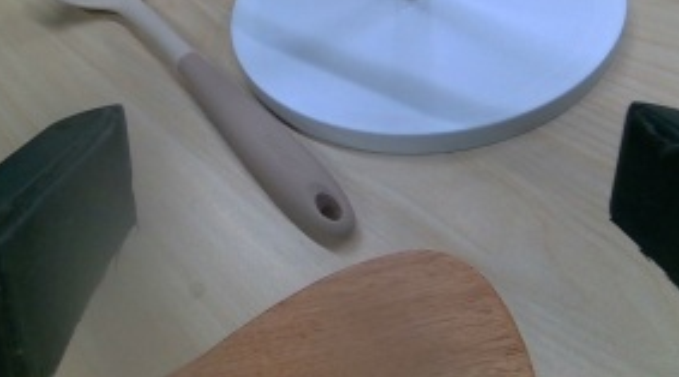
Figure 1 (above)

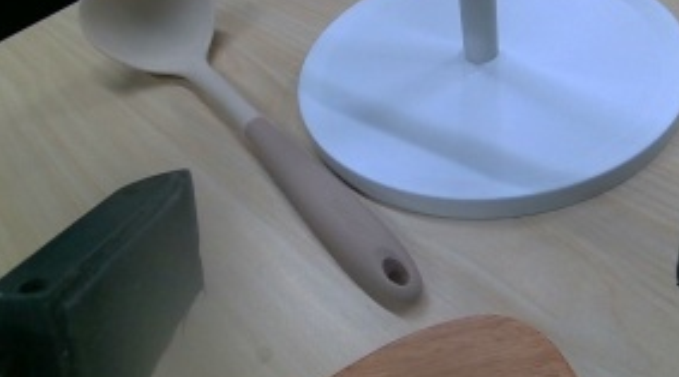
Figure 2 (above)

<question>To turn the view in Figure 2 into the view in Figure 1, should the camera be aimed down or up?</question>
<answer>Down</answer>
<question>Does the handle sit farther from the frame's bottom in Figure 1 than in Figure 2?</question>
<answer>Yes</answer>
